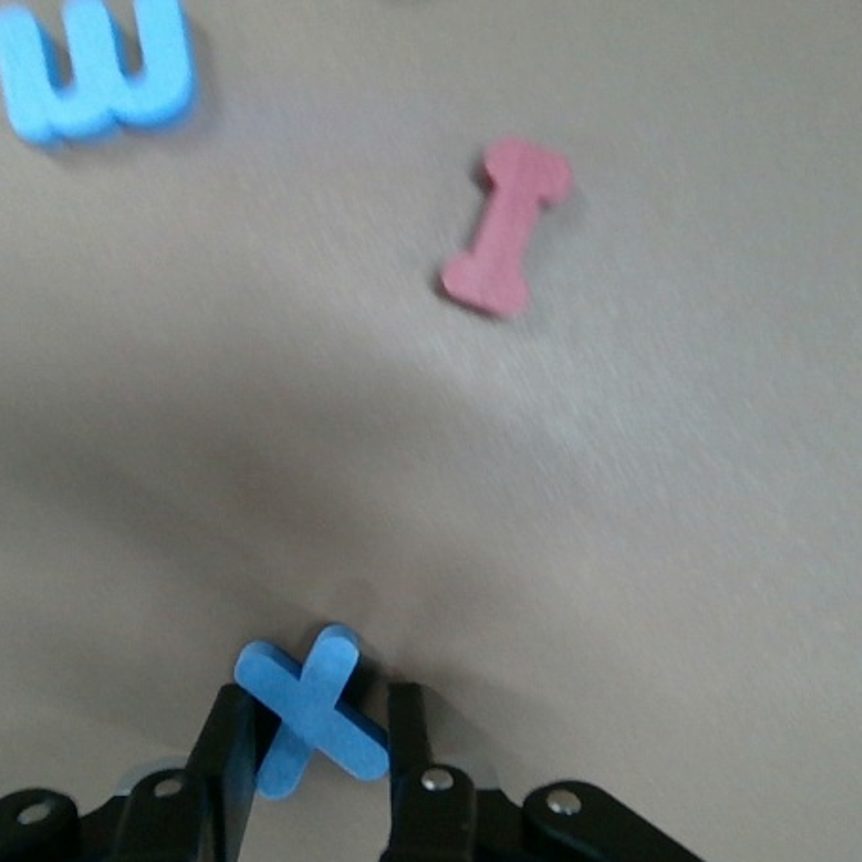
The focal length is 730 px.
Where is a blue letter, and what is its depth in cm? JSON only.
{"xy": [103, 99], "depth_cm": 13.9}
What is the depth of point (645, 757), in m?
0.157
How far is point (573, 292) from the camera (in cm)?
14.8
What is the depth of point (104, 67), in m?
0.138
